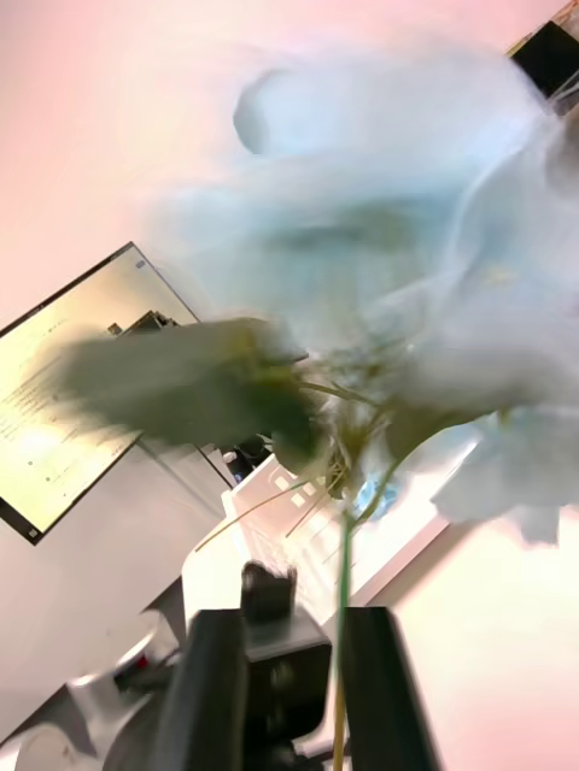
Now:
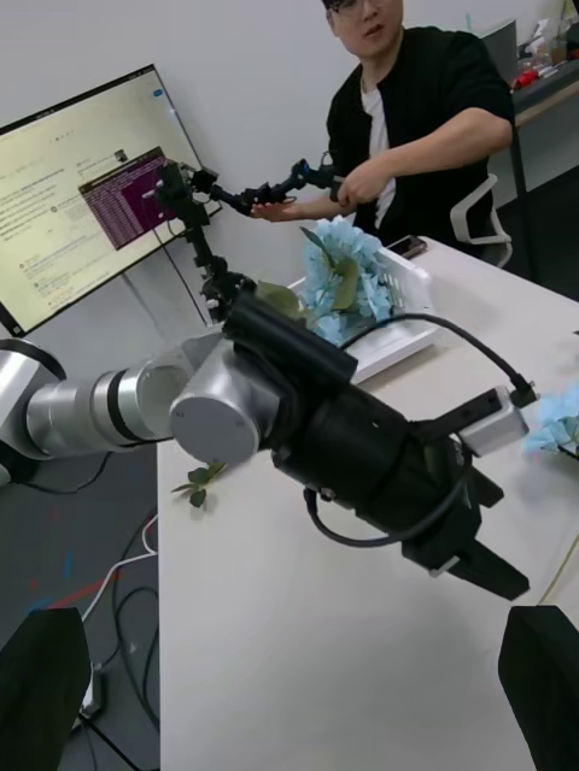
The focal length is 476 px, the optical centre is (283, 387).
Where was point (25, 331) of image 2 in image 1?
[43, 532]
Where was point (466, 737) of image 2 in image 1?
out of view
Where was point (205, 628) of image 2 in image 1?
out of view
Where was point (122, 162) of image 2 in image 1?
[117, 334]
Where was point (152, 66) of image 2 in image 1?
[131, 243]
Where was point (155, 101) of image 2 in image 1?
[138, 272]
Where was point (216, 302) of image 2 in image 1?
[233, 455]
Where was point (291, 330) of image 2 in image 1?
moved
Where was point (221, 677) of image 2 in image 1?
out of view
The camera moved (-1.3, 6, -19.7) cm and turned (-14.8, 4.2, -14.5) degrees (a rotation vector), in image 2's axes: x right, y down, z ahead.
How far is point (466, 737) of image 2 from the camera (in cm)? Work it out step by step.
Match in image 1: out of view, so can't triangulate
Estimated depth ≈ 37.2 cm
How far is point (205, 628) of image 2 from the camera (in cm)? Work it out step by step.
Match in image 1: out of view, so can't triangulate
Estimated depth ≈ 55.3 cm
